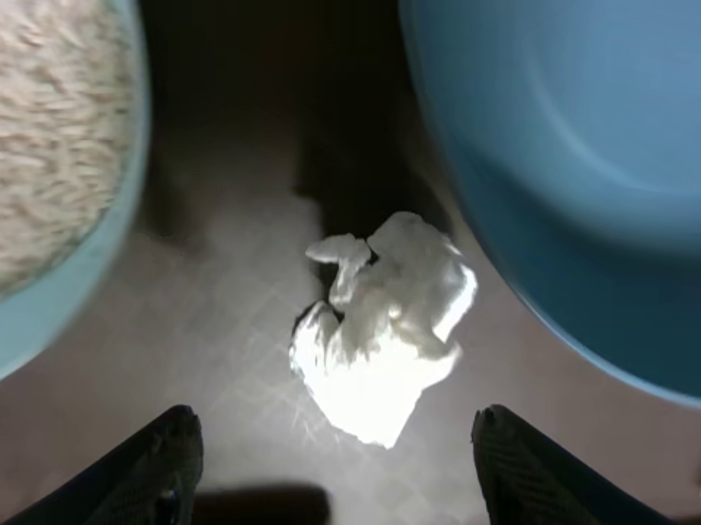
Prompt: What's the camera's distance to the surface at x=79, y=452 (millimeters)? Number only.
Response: 141

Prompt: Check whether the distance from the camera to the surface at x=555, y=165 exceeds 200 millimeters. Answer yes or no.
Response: no

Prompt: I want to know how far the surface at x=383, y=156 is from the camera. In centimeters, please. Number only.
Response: 12.6

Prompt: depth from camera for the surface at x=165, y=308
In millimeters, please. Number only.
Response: 130

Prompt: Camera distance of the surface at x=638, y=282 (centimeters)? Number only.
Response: 12.8

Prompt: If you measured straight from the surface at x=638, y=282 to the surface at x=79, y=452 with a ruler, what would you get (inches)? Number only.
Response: 6.6

